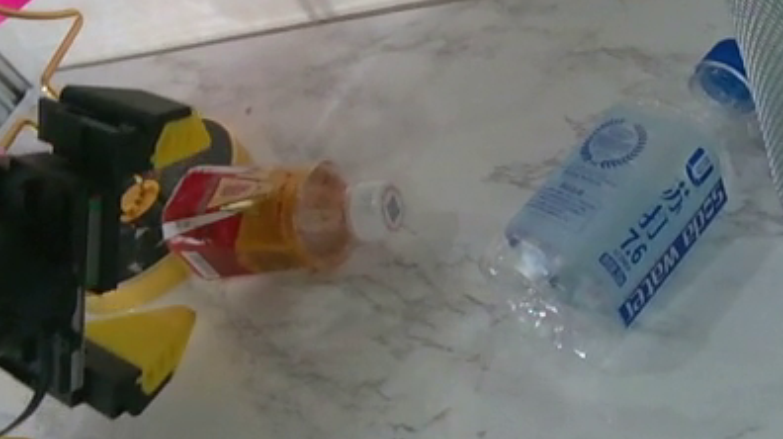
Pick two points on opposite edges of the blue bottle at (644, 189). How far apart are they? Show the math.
True size ≈ 6.5 cm
Endpoints: (583, 138), (701, 238)
Size in pixels = √((701 - 583)² + (238 - 138)²) = 155 px
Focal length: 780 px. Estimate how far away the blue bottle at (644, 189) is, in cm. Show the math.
Depth = focal length · true size / size in pixels = 780 · 6.5 / 155 = 32.7 cm
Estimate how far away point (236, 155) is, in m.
0.514
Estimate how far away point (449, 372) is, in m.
0.356
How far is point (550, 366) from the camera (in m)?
0.337
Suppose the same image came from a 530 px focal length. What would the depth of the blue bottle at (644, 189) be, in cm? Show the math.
Depth = focal length · true size / size in pixels = 530 · 6.5 / 155 = 22.2 cm
